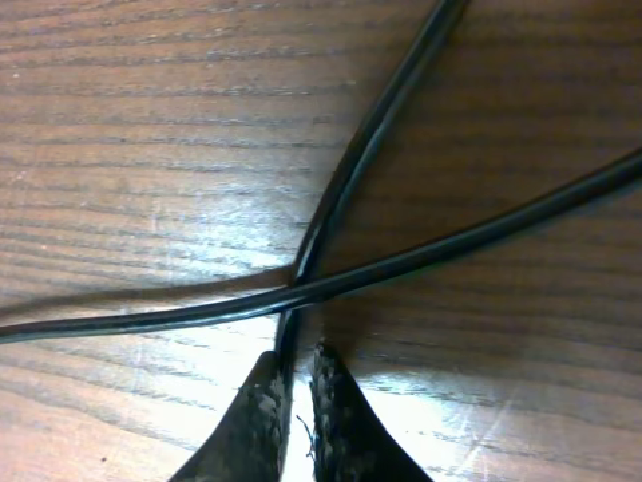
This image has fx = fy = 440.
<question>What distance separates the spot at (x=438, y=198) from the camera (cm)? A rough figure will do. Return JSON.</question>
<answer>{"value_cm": 8}</answer>
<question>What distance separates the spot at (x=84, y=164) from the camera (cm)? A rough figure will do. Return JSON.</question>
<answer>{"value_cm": 10}</answer>
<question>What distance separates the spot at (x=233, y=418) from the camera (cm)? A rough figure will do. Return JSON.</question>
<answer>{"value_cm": 7}</answer>
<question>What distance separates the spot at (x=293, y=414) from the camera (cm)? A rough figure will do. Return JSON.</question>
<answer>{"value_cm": 11}</answer>
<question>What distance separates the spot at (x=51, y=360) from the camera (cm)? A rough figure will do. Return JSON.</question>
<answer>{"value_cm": 12}</answer>
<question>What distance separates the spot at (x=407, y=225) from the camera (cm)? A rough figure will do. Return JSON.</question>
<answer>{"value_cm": 9}</answer>
